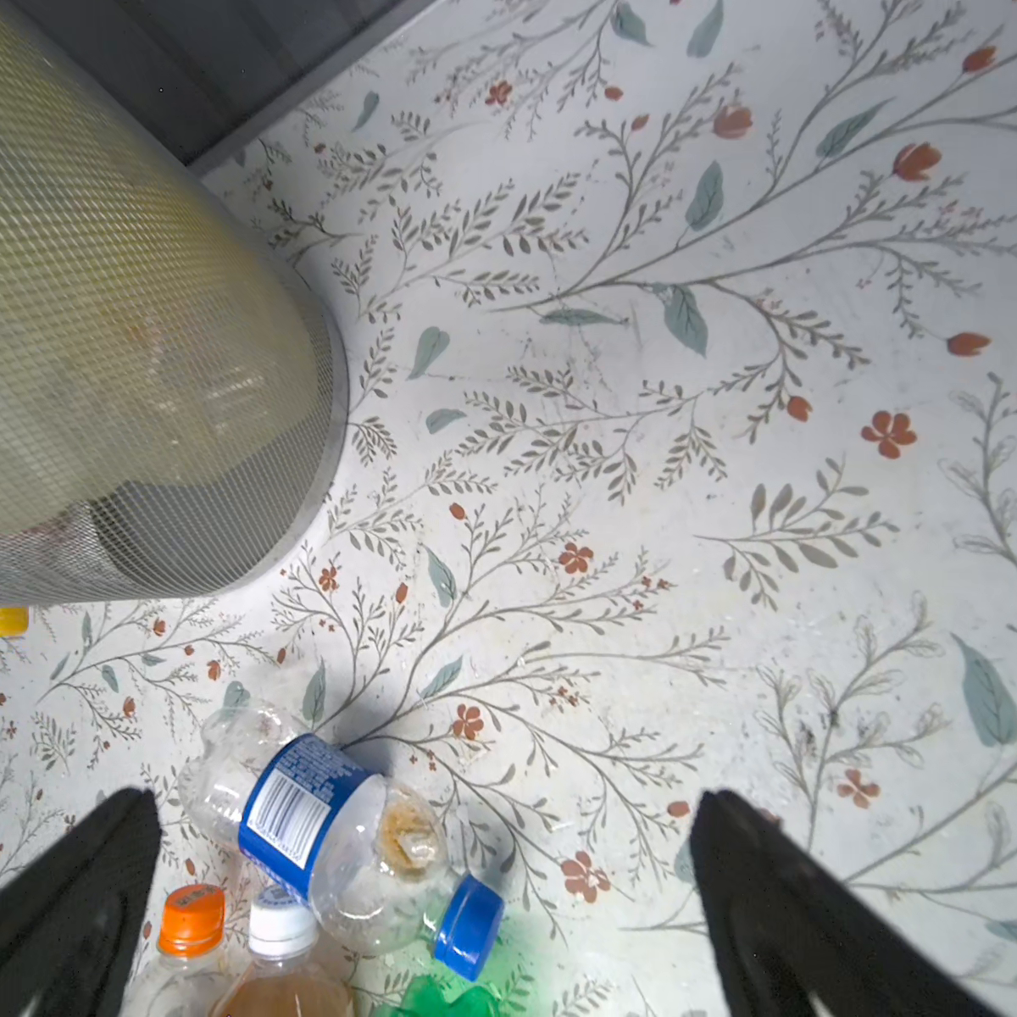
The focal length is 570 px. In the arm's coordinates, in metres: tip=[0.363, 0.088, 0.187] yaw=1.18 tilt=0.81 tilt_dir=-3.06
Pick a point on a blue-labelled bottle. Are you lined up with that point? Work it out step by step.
Blue-labelled bottle: at (340, 831)
Where the gripper would land if lowered straight down: (609, 715)
Offset right in the picture ≈ -0.104 m
Offset up in the picture ≈ -0.043 m
Picture right, in the arm's axes = (cos(yaw), sin(yaw)) = (cos(1.18), sin(1.18)) = (0.381, 0.925)
Picture up, in the arm's axes = (-sin(yaw), cos(yaw)) = (-0.925, 0.381)
Move = offset right × picture right + offset up × picture up = -0.104 × (0.381, 0.925) + (-0.043) × (-0.925, 0.381) = (0.000, -0.113) m
Target = tip + move = (0.363, 0.088) + (0.000, -0.113) = (0.363, -0.025) m
Length of the move = √(0.000² + (-0.113)²) = 0.113 m
Lined up (within 0.02 m)? 0.113 ≥ 0.02, so no
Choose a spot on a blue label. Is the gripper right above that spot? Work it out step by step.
Blue label: at (312, 778)
Where the gripper would land if lowered straight down: (609, 715)
Offset right in the picture ≈ -0.122 m
Offset up in the picture ≈ -0.027 m
Picture right, in the arm's axes = (cos(yaw), sin(yaw)) = (cos(1.18), sin(1.18)) = (0.381, 0.925)
Picture up, in the arm's axes = (-sin(yaw), cos(yaw)) = (-0.925, 0.381)
Move = offset right × picture right + offset up × picture up = -0.122 × (0.381, 0.925) + (-0.027) × (-0.925, 0.381) = (-0.022, -0.123) m
Target = tip + move = (0.363, 0.088) + (-0.022, -0.123) = (0.341, -0.035) m
Length of the move = √((-0.022)² + (-0.123)²) = 0.125 m
Lined up (within 0.02 m)? 0.125 ≥ 0.02, so no
